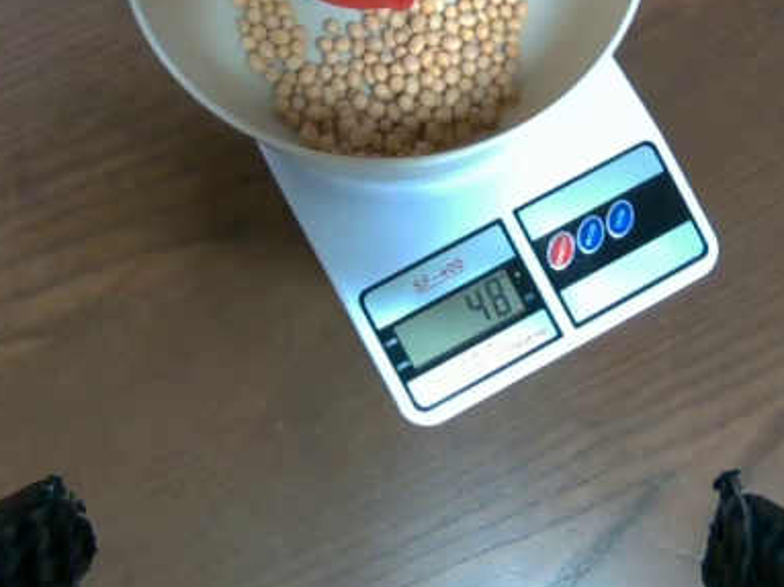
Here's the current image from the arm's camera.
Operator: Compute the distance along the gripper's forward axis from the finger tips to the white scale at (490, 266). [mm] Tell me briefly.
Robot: 180 millimeters more.
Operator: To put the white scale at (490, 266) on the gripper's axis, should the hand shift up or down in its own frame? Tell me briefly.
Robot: Shift down.
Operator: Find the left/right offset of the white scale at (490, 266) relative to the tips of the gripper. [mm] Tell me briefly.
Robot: Roughly 36 millimeters right for the white scale at (490, 266).
